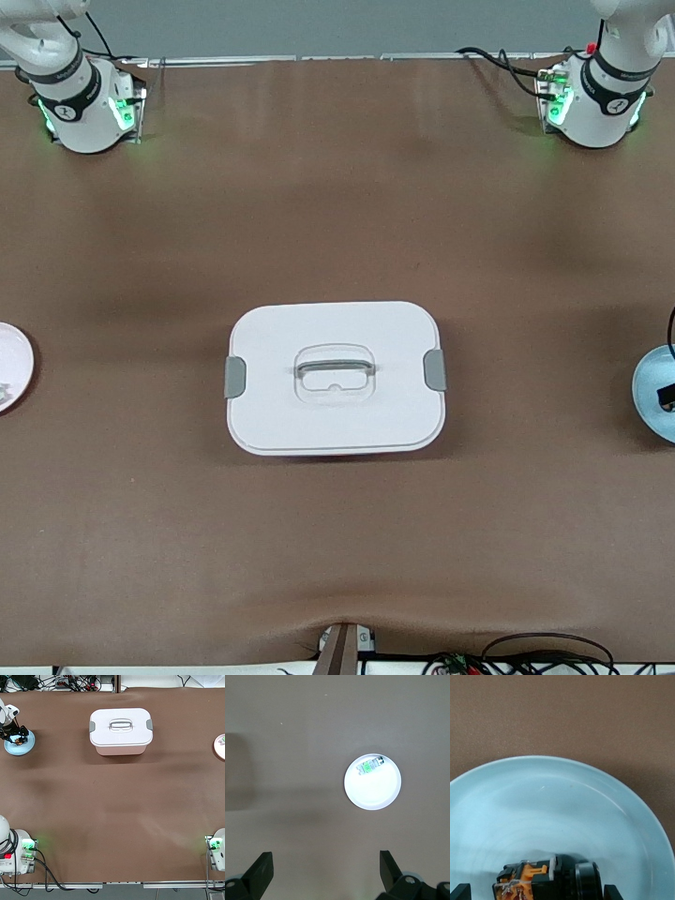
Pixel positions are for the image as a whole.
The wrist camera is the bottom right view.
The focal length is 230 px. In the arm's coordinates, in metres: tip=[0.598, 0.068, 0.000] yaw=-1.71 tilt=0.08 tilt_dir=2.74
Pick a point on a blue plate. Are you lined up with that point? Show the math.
Blue plate: pixel (538, 786)
Spot straight below the gripper: (537, 896)
Offset right in the picture ≈ 0.004 m
Offset up in the picture ≈ 0.080 m
Picture right, in the arm's axes = (cos(yaw), sin(yaw)) = (cos(-1.71), sin(-1.71)) = (-0.139, -0.990)
Picture up, in the arm's axes = (-sin(yaw), cos(yaw)) = (0.990, -0.139)
Move = offset right × picture right + offset up × picture up = 0.004 × (-0.139, -0.990) + 0.080 × (0.990, -0.139) = (0.079, -0.015) m
Goal = tip + move = (0.598, 0.068) + (0.079, -0.015) = (0.677, 0.053) m
Distance to move = √(0.079² + (-0.015)²) = 0.080 m
Lined up (within 0.02 m)? 0.080 ≥ 0.02, so no
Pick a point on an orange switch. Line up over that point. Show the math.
Orange switch: pixel (547, 894)
Spot straight below the gripper: (537, 896)
Offset right in the picture ≈ 0.009 m
Offset up in the picture ≈ 0.016 m
Picture right, in the arm's axes = (cos(yaw), sin(yaw)) = (cos(-1.71), sin(-1.71)) = (-0.139, -0.990)
Picture up, in the arm's axes = (-sin(yaw), cos(yaw)) = (0.990, -0.139)
Move = offset right × picture right + offset up × picture up = 0.009 × (-0.139, -0.990) + 0.016 × (0.990, -0.139) = (0.015, -0.011) m
Goal = tip + move = (0.598, 0.068) + (0.015, -0.011) = (0.613, 0.057) m
Distance to move = √(0.015² + (-0.011)²) = 0.019 m
Lined up already (within 0.02 m)? 0.019 < 0.02, so yes
